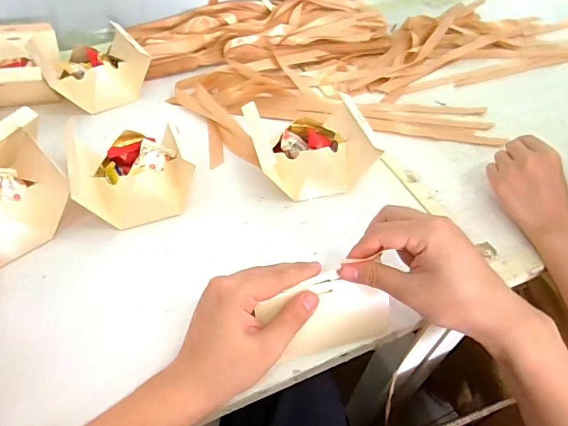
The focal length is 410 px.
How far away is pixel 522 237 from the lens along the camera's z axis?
0.495m

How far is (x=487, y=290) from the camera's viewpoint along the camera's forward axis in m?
0.333

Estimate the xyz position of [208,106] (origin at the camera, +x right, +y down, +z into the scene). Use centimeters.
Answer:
(-11.4, -16.1, 62.7)

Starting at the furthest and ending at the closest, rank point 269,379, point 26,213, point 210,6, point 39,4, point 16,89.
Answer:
point 210,6
point 39,4
point 16,89
point 26,213
point 269,379

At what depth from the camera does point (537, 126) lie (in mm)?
639

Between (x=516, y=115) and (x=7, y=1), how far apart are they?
84.1 centimetres

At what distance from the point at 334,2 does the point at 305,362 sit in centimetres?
71.6

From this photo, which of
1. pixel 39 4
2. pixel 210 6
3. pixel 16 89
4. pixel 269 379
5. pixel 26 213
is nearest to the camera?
pixel 269 379

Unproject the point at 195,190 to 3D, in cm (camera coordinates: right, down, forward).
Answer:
(-11.5, -2.9, 53.6)

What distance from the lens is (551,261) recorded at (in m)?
0.476

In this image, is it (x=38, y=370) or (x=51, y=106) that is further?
(x=51, y=106)

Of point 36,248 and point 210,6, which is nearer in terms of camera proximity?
point 36,248

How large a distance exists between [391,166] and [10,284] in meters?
0.482

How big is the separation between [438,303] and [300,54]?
1.805ft

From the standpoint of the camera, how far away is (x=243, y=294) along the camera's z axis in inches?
13.36

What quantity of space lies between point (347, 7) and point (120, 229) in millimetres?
633

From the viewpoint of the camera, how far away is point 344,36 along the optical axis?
0.775 metres

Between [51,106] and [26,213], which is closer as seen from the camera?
[26,213]

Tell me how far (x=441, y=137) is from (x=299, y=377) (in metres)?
0.438

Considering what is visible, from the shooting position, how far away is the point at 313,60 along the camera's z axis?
74.1 cm

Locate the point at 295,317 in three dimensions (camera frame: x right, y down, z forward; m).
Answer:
(0.010, 0.090, 0.356)

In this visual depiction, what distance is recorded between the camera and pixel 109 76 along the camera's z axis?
0.631 m

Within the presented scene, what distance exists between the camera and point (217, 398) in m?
0.322
